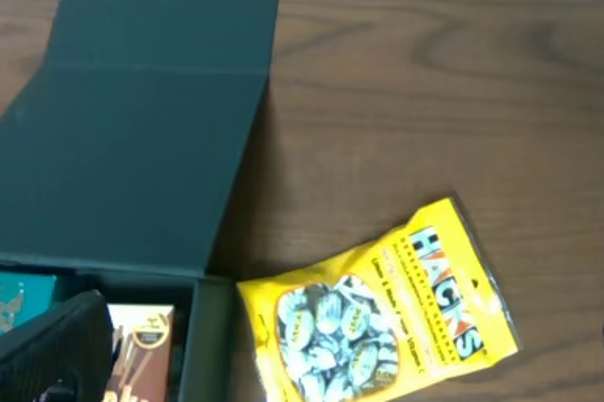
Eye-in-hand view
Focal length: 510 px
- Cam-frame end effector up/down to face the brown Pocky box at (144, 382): Down.
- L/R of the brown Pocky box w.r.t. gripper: Left.
